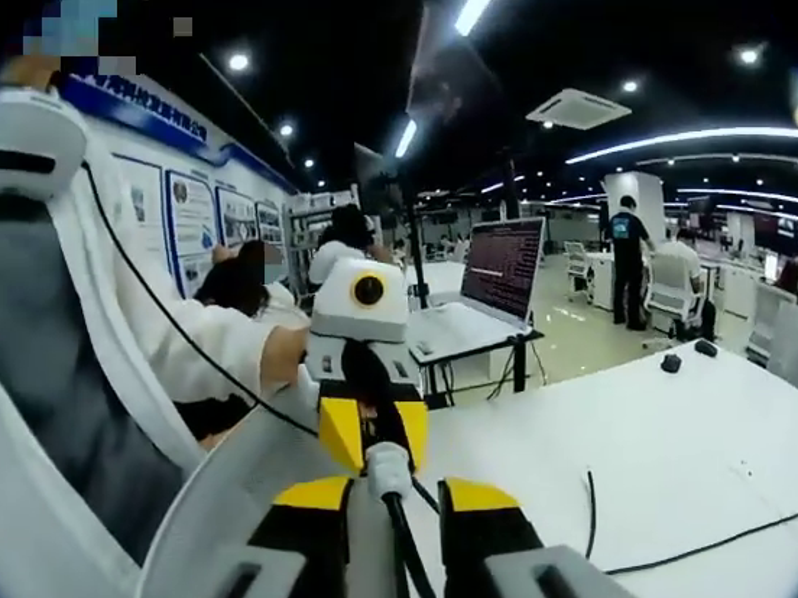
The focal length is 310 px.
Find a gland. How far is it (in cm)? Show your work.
Pixel: (386, 465)
Edges: (365, 473), (409, 468)
Size in the image = √((409 - 365)² + (473 - 468)²) = 44 px
Actual size ≈ 2.1 cm
Distance = focal length × actual size / size in the image = 310 × 2.1 / 44 = 14.8 cm
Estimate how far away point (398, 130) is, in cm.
321.3
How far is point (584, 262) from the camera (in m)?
3.585
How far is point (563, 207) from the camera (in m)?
4.615
